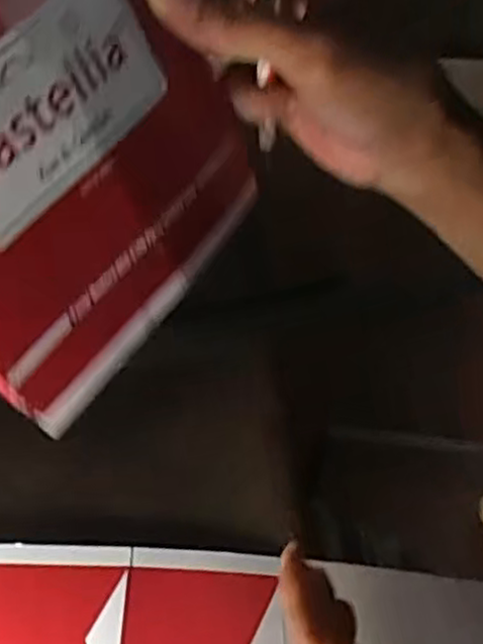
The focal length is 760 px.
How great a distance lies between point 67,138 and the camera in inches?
9.72

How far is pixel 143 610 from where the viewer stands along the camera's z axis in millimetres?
307

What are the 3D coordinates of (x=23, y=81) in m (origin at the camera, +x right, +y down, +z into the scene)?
(-0.067, -0.073, 0.234)

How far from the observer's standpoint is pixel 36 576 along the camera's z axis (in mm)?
316

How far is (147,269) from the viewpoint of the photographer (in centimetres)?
27.4

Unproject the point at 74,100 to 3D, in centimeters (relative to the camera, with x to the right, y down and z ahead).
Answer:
(-5.4, -7.0, 24.6)

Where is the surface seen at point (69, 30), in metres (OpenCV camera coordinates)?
(-0.054, -0.090, 0.241)

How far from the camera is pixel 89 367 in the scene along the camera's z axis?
26.7 centimetres

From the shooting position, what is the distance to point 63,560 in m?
0.323

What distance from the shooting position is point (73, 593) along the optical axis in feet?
1.019

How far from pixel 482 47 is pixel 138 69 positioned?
2.167 feet

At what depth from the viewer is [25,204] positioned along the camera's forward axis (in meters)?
0.240

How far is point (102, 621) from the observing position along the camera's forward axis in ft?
0.984

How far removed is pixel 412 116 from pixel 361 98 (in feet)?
0.076
